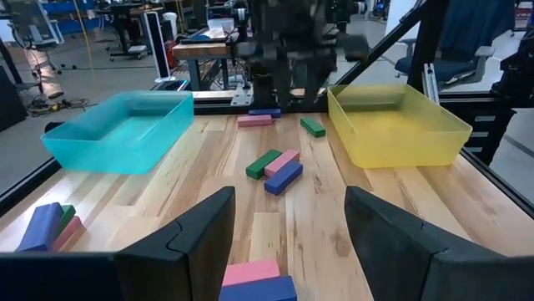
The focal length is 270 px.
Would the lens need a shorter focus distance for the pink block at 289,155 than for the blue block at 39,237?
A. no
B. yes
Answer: A
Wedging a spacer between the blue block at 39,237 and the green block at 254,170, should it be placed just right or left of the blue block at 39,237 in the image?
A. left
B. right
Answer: B
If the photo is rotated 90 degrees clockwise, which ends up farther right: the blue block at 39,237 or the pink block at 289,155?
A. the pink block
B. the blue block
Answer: A
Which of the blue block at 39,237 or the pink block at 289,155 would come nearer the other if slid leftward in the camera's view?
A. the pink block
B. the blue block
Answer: A
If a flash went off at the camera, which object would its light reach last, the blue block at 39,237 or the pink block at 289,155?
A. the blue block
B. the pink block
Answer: B
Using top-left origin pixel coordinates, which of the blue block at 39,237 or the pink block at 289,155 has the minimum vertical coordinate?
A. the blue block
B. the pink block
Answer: B
